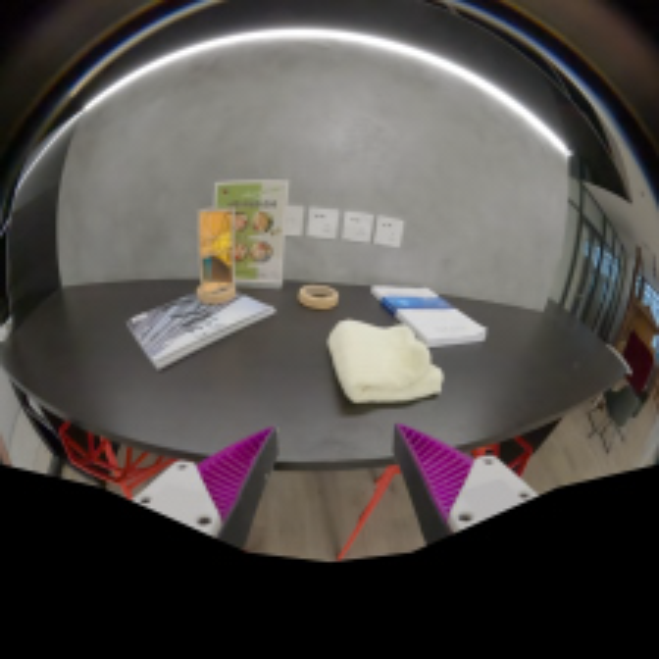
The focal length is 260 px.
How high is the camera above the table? 27.1 cm
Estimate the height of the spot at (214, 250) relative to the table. 13.6 cm
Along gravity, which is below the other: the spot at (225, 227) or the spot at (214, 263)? The spot at (214, 263)
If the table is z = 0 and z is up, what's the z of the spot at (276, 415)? 0.0 cm
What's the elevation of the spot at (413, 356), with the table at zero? 3.8 cm
